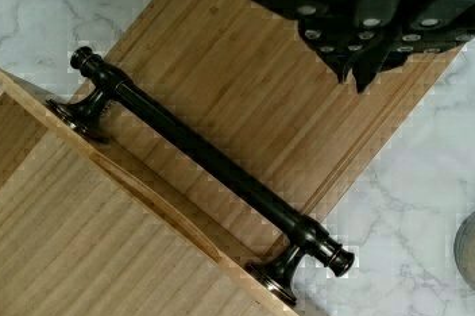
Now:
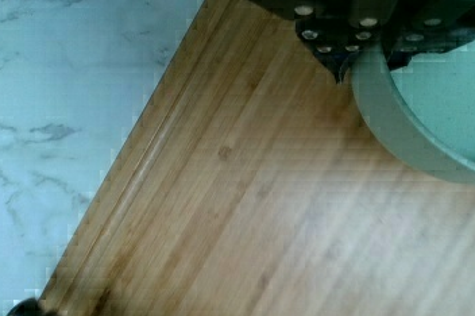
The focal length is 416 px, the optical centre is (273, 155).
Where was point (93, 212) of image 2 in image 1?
[128, 34]
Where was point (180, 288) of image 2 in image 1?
[172, 87]
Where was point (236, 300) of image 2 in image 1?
[205, 99]
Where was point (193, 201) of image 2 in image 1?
[189, 36]
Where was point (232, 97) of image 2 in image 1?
out of view
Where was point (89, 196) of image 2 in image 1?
[126, 31]
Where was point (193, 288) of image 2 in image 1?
[180, 88]
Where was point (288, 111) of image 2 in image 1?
out of view
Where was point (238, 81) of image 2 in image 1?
out of view
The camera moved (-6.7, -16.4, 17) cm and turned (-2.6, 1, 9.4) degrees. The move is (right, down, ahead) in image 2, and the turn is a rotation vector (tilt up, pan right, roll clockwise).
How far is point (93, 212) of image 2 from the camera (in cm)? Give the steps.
In image 1: (128, 34)
Lens distortion: small
With the camera's turn undone = (128, 34) rotated by (2.6, -1, -9.4) degrees = (98, 39)
Shift in y = 39 - 212 = -173 px
Pixels from centre = 39 - 155 = -116 px
Depth = (focal length × move down - pixels from centre × move ahead) / shift = (416 × (-16.4) - (-116) × 17) / (-173) = (-6822.4 - (-1972)) / (-173) = -4850.4 / (-173) = 28.0 cm
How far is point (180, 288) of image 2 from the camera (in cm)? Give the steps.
In image 1: (172, 87)
Lens distortion: small
With the camera's turn undone = (172, 87) rotated by (2.6, -1, -9.4) degrees = (152, 85)
Shift in y = 85 - 288 = -203 px
Pixels from centre = 85 - 155 = -70 px
Depth = (focal length × move down - pixels from centre × move ahead) / shift = (416 × (-16.4) - (-70) × 17) / (-203) = (-6822.4 - (-1190)) / (-203) = -5632.4 / (-203) = 27.7 cm
